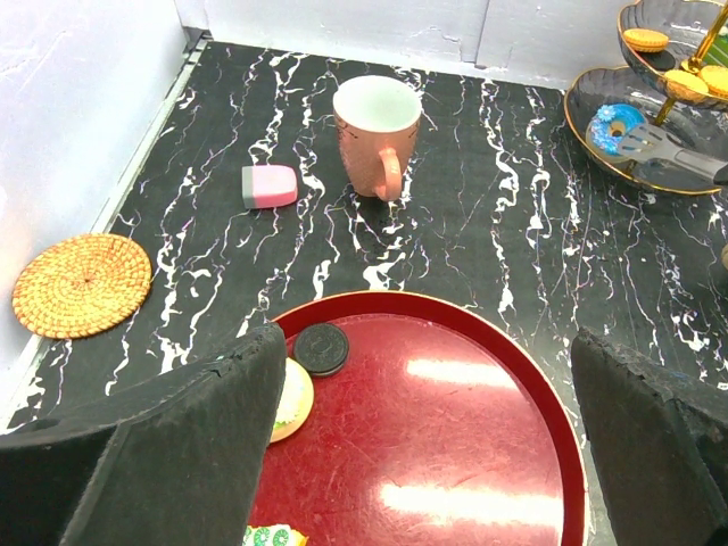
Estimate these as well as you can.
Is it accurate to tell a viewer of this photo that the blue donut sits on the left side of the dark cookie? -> no
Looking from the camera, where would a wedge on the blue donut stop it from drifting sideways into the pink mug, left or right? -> left
